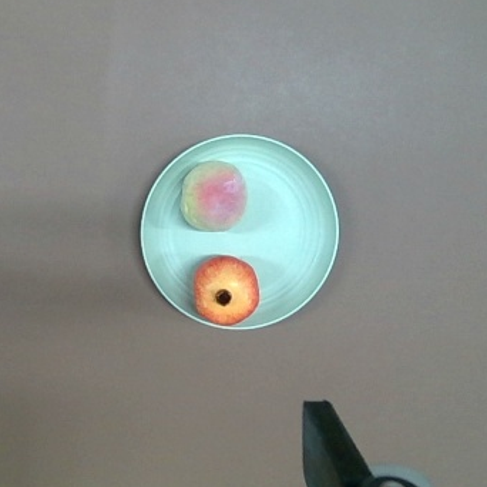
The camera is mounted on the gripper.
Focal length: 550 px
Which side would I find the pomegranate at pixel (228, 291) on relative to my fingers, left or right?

right

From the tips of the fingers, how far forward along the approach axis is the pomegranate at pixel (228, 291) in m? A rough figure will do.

approx. 0.43 metres

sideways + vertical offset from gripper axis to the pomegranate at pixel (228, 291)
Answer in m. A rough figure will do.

0.07 metres right and 0.08 metres down

